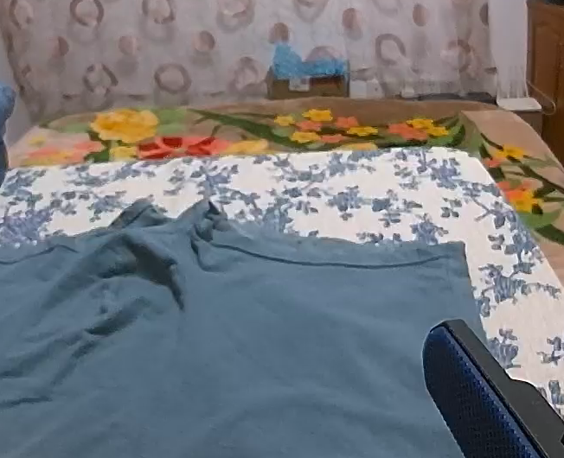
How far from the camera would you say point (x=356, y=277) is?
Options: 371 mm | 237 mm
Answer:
371 mm
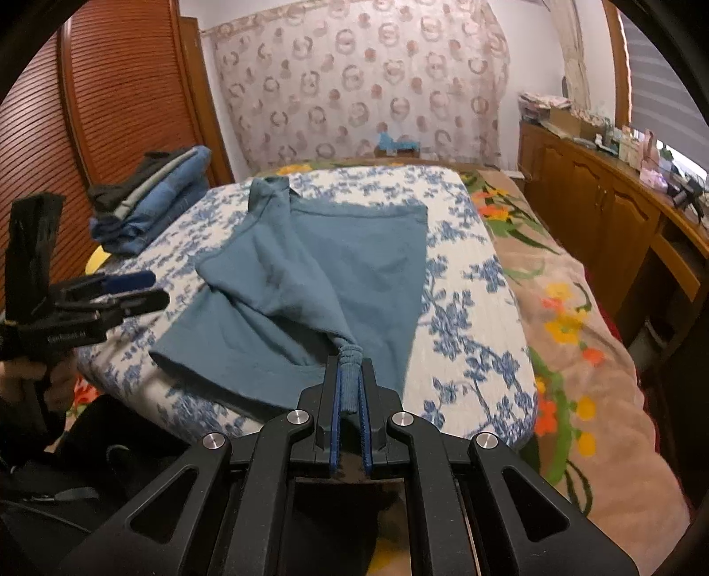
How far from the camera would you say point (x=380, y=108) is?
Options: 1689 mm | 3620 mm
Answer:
1689 mm
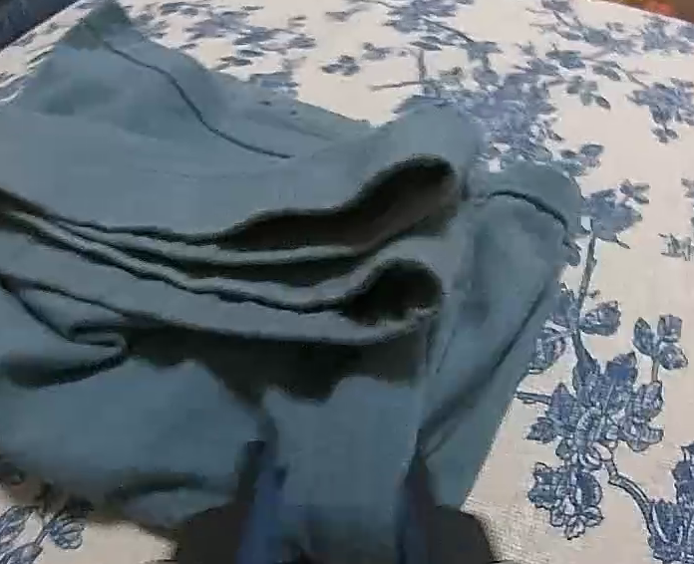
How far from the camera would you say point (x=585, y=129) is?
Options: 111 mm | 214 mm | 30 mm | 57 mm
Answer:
214 mm
